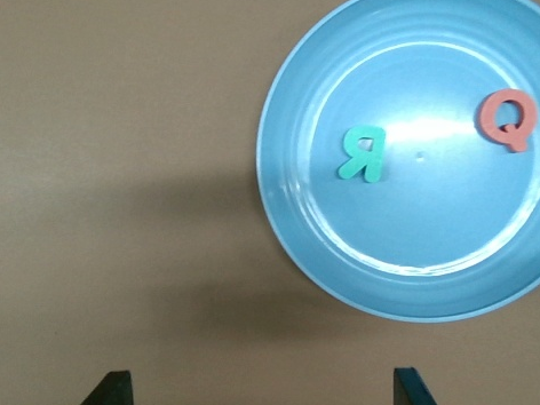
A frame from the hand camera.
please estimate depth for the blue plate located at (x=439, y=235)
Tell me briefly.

Maybe 10.8 in.

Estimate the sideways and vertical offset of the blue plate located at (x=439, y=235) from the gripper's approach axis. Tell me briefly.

It's 4.1 in to the right and 1.3 in up.

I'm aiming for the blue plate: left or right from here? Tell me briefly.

I'm going with right.

